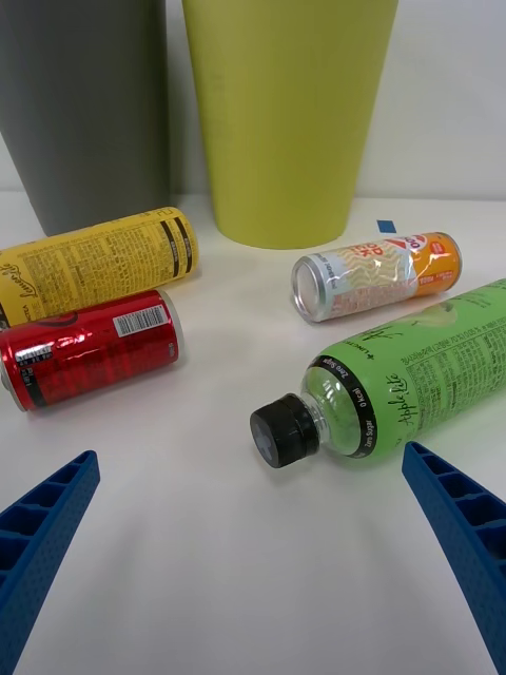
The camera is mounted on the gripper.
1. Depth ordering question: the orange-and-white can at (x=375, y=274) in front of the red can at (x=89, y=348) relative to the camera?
nope
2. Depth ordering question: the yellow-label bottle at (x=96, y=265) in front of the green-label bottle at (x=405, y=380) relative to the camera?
nope
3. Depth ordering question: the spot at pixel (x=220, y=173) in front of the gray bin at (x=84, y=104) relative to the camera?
nope
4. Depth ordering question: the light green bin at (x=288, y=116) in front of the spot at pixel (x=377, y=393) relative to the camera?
nope
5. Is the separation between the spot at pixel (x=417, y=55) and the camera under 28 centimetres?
nope
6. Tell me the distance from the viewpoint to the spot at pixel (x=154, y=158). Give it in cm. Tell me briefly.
The z-distance from the camera to the spot at pixel (x=154, y=158) is 43.3 centimetres.
